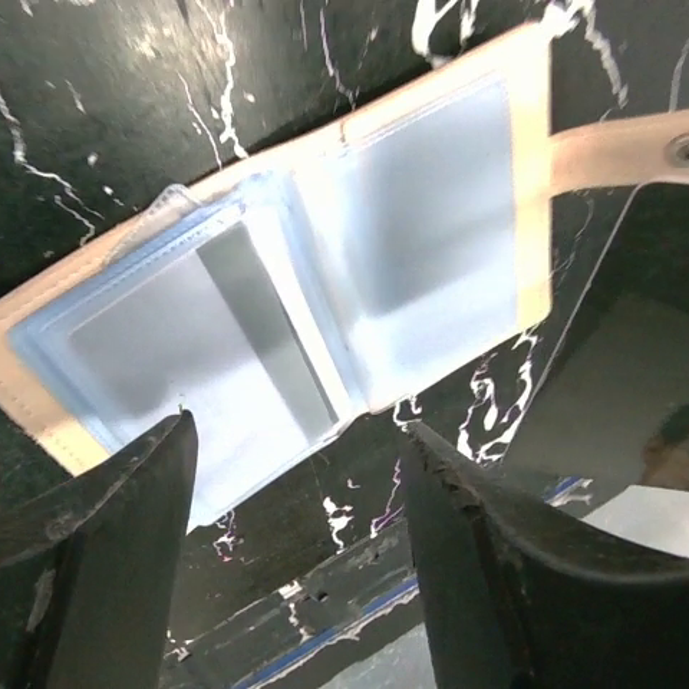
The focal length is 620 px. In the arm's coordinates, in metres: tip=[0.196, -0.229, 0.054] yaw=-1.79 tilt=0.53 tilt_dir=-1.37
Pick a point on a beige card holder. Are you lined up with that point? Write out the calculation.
Beige card holder: pixel (422, 183)
Spot straight below the gripper: (247, 361)
Offset right in the image ≈ 0.051 m
Offset up in the image ≈ 0.041 m
Image right, in the arm's axes = (cos(yaw), sin(yaw)) = (cos(-1.79), sin(-1.79)) = (-0.217, -0.976)
Image up, in the arm's axes = (-sin(yaw), cos(yaw)) = (0.976, -0.217)
Move = offset right × image right + offset up × image up = 0.051 × (-0.217, -0.976) + 0.041 × (0.976, -0.217) = (0.029, -0.059) m
Target = tip + move = (0.196, -0.229) + (0.029, -0.059) = (0.225, -0.288) m
Length of the move = √(0.029² + (-0.059)²) = 0.066 m
Lined up (within 0.02 m)? 0.066 ≥ 0.02, so no
